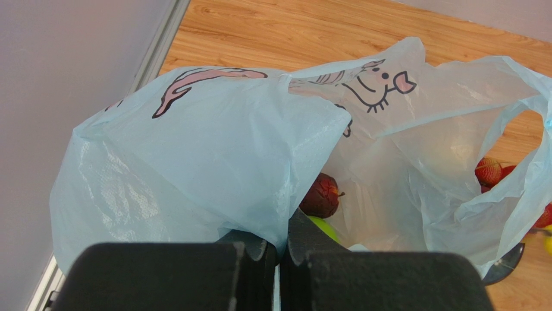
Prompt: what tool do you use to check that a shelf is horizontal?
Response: a spirit level

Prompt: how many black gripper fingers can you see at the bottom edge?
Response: Two black gripper fingers are visible.

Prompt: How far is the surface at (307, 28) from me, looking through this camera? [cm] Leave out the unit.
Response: 53.7

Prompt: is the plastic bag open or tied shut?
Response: The bag is open.

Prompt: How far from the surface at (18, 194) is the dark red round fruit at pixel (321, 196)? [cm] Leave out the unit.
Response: 35.5

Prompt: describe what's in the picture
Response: A black gripper is at a thin pale blue plastic bag with pink cartoon prints, with some red fruit-like items in and around it, on a wood-grain surface.

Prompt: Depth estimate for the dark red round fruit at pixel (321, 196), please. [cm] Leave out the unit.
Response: 37.0

